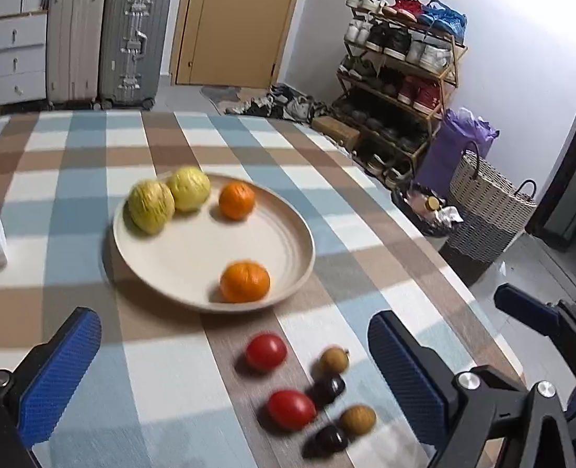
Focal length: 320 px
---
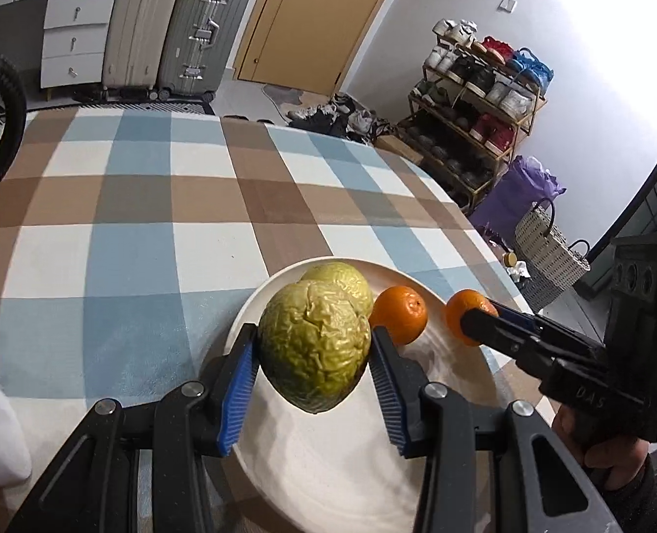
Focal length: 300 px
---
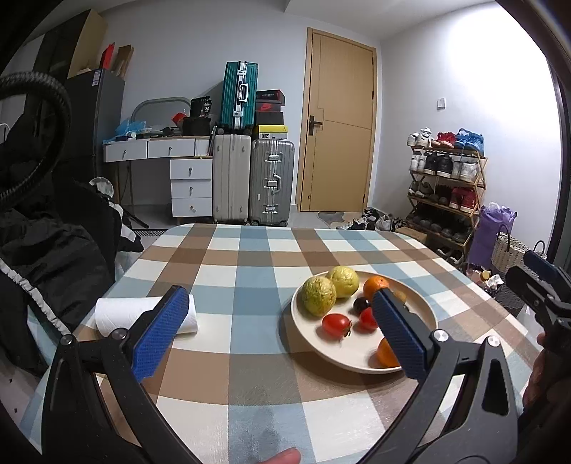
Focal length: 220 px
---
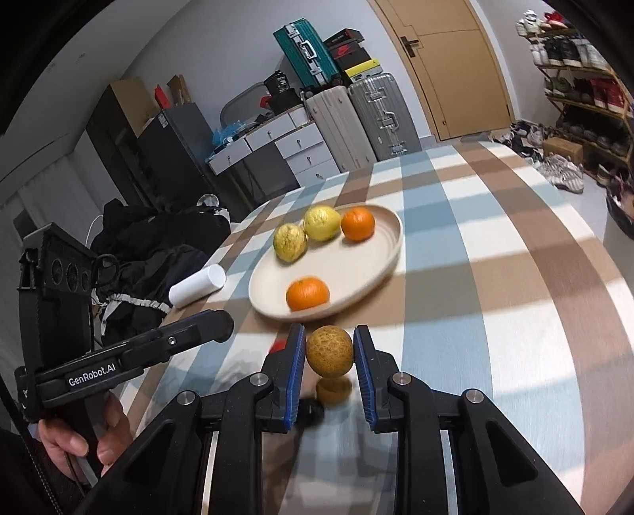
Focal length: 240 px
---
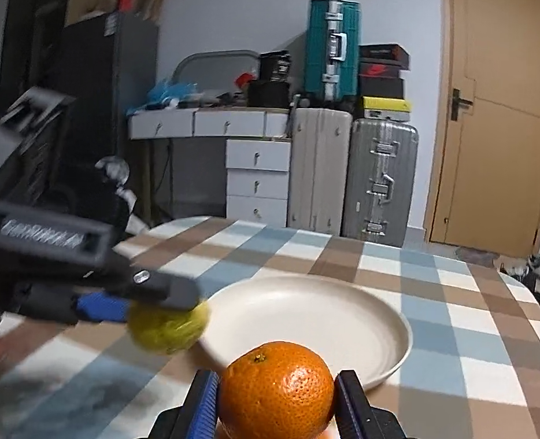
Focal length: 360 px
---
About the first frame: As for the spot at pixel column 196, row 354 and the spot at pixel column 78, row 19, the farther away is the spot at pixel column 78, row 19.
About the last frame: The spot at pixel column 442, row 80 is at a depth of 2.118 m.
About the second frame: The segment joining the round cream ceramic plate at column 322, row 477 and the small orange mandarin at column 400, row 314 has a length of 0.130 m.
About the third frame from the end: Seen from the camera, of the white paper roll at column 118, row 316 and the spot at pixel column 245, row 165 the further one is the spot at pixel column 245, row 165.
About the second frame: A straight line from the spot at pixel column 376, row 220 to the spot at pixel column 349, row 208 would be 0.037 m long.
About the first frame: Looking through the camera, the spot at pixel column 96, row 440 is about 0.168 m away.
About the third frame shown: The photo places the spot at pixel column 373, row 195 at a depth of 2.920 m.
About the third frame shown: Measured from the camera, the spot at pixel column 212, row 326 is 0.264 m away.
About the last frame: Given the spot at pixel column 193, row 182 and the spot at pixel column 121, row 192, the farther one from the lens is the spot at pixel column 193, row 182.
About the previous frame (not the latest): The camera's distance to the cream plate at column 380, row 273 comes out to 0.223 m.
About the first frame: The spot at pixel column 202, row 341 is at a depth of 0.271 m.
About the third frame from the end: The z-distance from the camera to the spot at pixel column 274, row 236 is 0.602 m.
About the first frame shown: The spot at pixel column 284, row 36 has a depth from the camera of 2.568 m.
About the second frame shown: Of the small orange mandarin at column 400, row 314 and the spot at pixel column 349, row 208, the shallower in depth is the small orange mandarin at column 400, row 314.
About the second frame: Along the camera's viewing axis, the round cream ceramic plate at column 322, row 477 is 0.152 m out.
